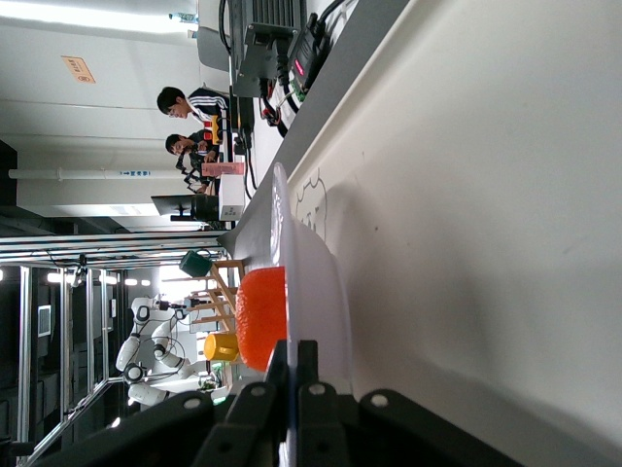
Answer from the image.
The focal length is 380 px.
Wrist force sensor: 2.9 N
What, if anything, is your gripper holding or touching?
My gripper's fingers are at the thin edge of a white dish.
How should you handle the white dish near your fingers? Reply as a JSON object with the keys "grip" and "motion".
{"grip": "pinch the rim firmly but gently", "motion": "move slowly and keep it level so nothing falls out"}
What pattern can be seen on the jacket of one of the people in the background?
The jacket is dark with white stripes.
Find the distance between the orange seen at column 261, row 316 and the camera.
~20.1 cm
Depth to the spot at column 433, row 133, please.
~16.0 cm
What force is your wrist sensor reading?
My wrist force sensor reads 2.9 N.
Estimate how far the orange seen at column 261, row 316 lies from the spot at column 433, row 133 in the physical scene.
~12.4 cm
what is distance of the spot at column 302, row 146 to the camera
~39.2 cm
